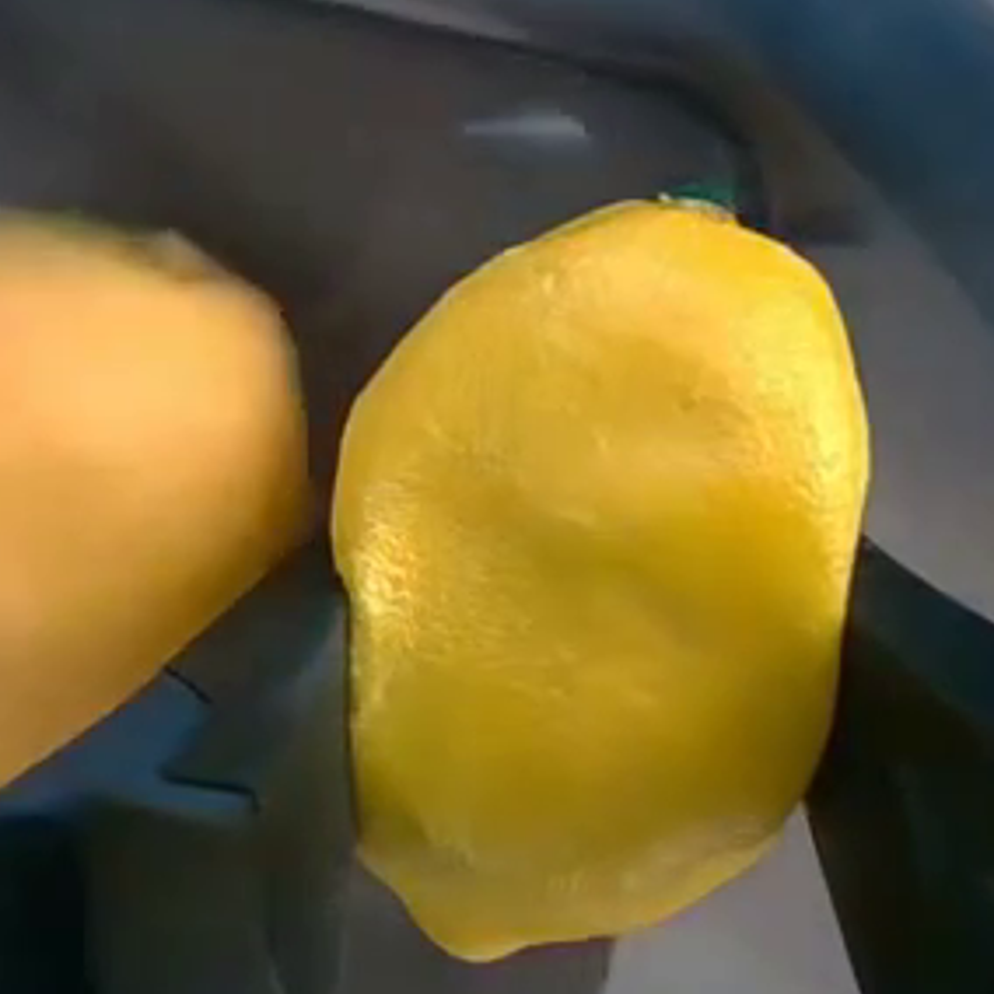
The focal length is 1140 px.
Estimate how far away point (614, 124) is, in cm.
15.6
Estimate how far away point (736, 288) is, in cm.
8.7
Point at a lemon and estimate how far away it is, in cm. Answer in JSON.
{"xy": [603, 470], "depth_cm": 8.5}
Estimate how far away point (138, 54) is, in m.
0.141
